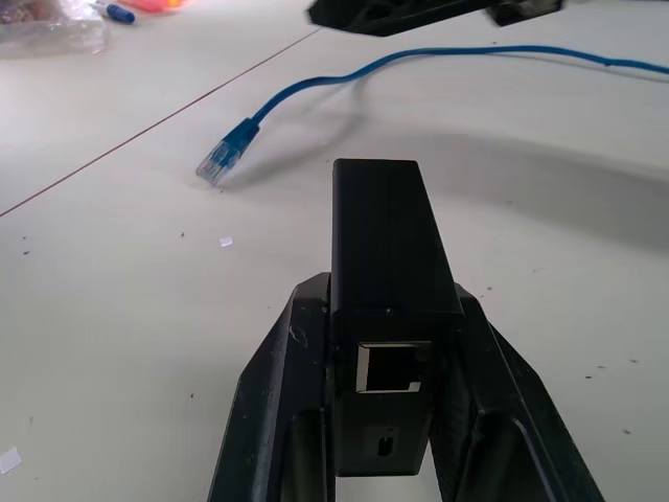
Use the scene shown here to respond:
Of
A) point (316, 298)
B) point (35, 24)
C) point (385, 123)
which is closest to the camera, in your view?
point (316, 298)

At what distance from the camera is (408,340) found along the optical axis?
0.214 feet

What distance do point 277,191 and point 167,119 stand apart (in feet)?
0.336

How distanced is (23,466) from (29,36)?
35.9cm

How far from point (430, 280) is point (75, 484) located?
99 millimetres

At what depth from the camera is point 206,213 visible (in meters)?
0.179

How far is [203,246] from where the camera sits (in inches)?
6.44

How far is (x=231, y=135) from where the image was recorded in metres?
0.208

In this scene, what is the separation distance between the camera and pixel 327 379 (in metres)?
0.063

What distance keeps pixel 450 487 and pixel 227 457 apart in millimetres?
38

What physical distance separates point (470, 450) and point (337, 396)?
0.074 feet

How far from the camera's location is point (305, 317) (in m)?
0.073

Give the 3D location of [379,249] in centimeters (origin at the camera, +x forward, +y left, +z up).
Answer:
(7.3, -0.8, 0.1)

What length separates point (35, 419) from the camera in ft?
0.365

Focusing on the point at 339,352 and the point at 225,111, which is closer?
the point at 339,352

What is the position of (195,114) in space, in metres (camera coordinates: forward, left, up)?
(0.249, 0.084, 0.084)

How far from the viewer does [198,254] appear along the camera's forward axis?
0.524 ft

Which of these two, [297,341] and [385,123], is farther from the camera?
[385,123]

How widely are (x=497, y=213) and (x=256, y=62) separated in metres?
0.226

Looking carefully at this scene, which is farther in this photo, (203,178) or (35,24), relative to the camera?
(35,24)

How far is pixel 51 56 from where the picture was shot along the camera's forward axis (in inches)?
12.90

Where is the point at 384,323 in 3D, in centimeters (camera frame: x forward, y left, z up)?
(6.3, -0.8, -1.1)

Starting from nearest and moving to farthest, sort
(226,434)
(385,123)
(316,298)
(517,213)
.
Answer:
(226,434) → (316,298) → (517,213) → (385,123)
